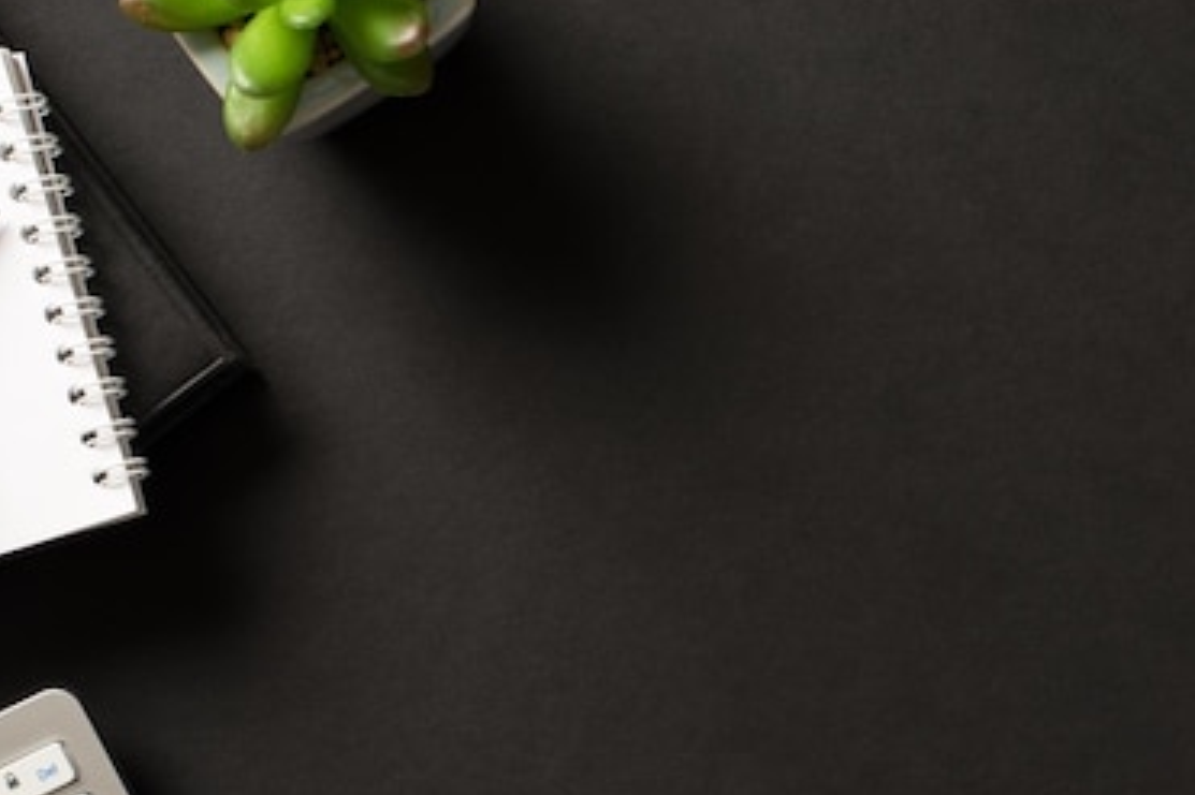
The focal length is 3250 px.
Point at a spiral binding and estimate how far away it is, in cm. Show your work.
Position in the image: (66, 278)
Endpoints: (14, 94), (124, 484)
Span in the image = √((124 − 14)² + (484 − 94)²) = 405 px
Physical span ≈ 8.5 cm
Depth = focal length × physical span / span in the image = 3250 × 8.5 / 405 = 68.2 cm
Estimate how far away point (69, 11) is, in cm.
70.4
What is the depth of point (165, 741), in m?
0.705
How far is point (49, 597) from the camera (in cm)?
70.4
